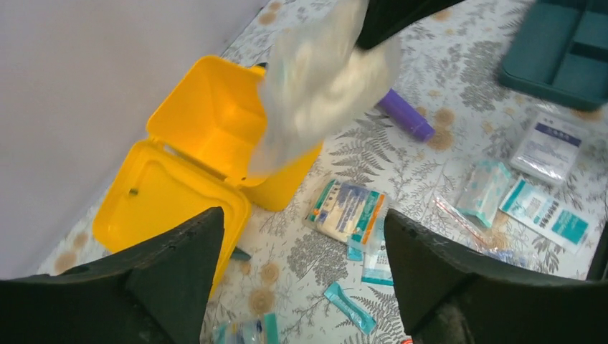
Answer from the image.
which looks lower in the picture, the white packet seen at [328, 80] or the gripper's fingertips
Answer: the gripper's fingertips
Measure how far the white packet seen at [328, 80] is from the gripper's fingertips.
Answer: ~7.3cm
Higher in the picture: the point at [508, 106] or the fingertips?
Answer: the point at [508, 106]
